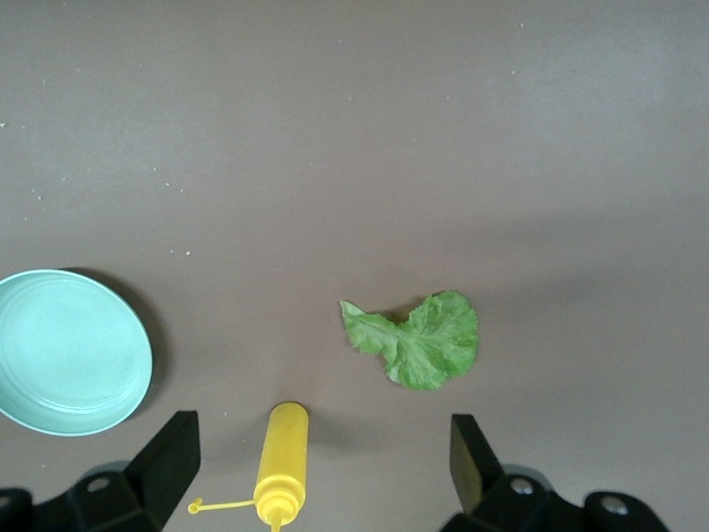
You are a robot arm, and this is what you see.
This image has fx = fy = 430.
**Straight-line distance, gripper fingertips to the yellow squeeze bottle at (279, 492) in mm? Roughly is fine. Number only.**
268

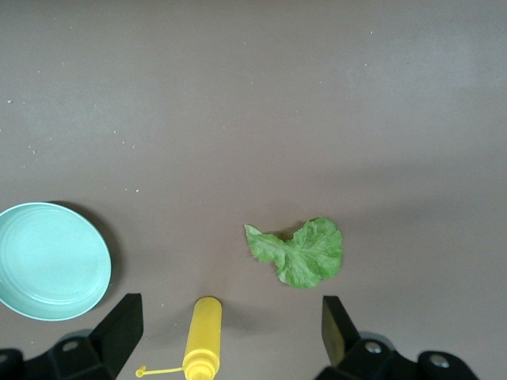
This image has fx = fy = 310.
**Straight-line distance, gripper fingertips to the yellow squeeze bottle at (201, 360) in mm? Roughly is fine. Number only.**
276

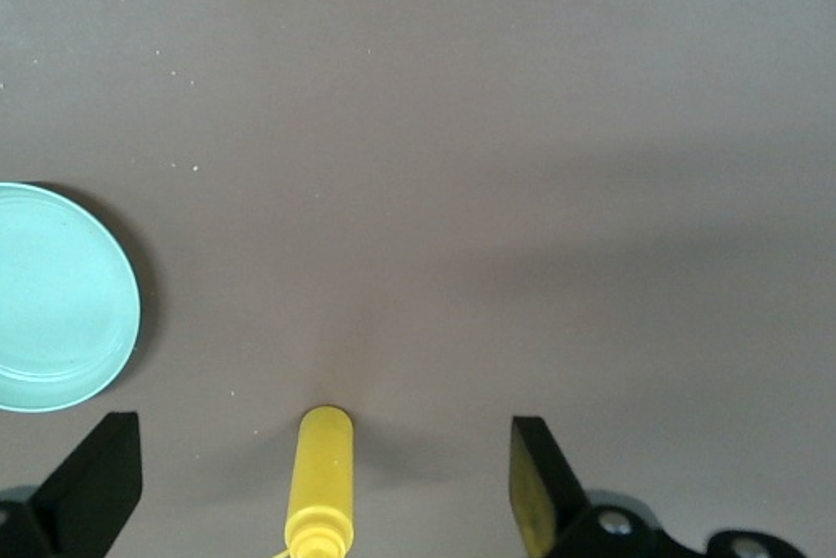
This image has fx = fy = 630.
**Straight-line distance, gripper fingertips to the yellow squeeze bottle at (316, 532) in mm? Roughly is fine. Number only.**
291

